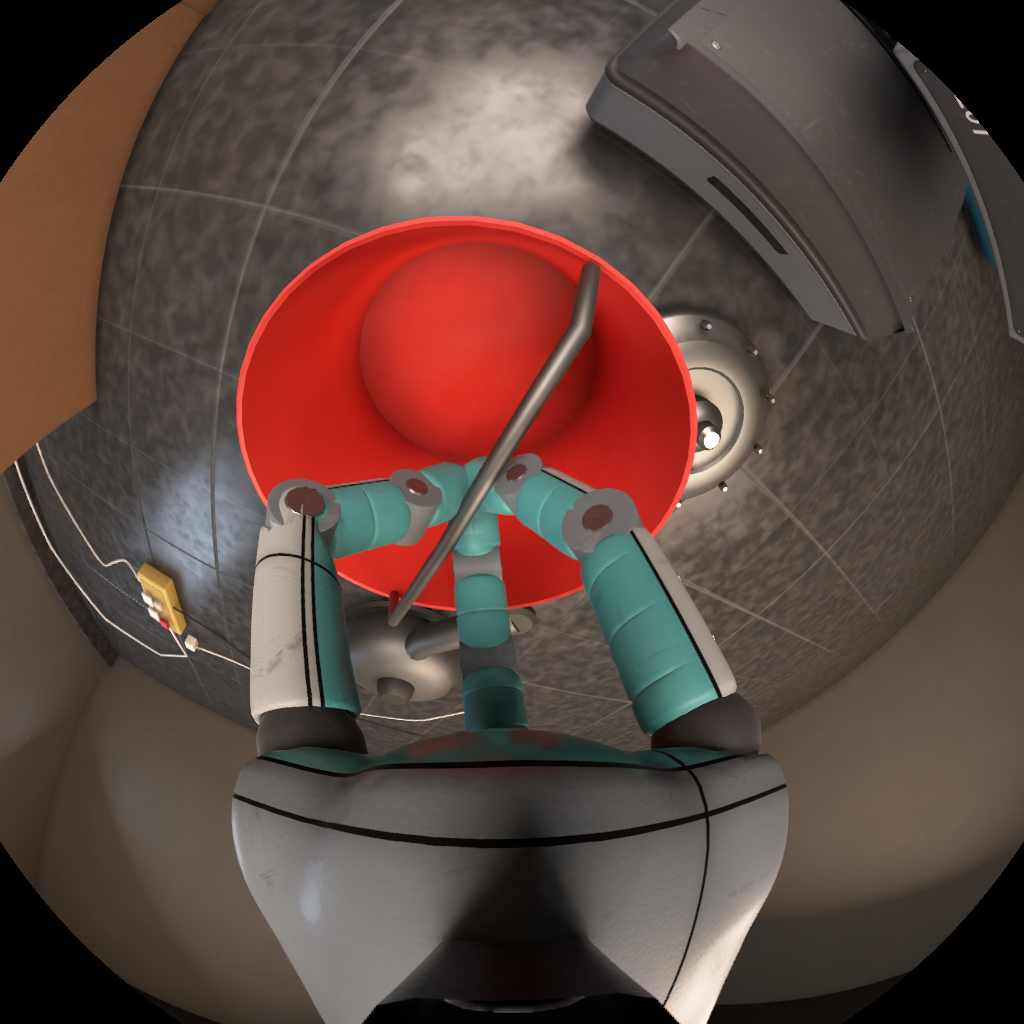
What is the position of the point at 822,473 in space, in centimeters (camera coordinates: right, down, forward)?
(72.2, -8.9, 63.6)

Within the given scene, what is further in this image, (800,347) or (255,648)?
(800,347)

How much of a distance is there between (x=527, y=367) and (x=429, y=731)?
1641 mm

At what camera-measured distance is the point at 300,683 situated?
4.5 centimetres

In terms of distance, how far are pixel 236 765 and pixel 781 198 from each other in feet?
10.526

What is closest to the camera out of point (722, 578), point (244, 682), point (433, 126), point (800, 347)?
point (433, 126)

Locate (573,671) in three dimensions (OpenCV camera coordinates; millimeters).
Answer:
(193, 500, 1065)

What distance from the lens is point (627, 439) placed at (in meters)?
0.203

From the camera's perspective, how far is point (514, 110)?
0.917 ft

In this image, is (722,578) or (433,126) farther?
(722,578)

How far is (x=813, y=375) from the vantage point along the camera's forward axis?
0.503 m

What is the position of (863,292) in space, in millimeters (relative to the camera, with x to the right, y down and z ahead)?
(419, -262, 233)

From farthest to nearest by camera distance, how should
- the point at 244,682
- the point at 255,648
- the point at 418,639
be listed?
1. the point at 244,682
2. the point at 418,639
3. the point at 255,648

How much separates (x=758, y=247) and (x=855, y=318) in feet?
0.541

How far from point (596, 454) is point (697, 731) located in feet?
0.684

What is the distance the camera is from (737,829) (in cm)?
2.5

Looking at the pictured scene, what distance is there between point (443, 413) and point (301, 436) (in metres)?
0.120

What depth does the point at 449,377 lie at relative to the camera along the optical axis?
0.829 feet

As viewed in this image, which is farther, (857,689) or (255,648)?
(857,689)

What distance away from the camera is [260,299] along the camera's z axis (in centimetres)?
42.1

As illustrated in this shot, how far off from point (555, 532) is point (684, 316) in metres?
0.521

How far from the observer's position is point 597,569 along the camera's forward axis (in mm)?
71

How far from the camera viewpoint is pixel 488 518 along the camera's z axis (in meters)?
0.125
